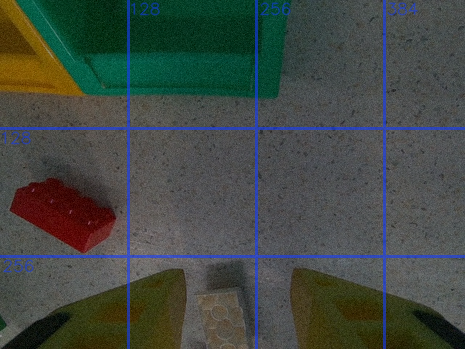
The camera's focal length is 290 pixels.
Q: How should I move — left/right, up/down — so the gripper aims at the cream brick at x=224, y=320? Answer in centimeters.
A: left: 0.9 / down: 11.3
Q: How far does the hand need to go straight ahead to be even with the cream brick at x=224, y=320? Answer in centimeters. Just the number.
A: 7.2
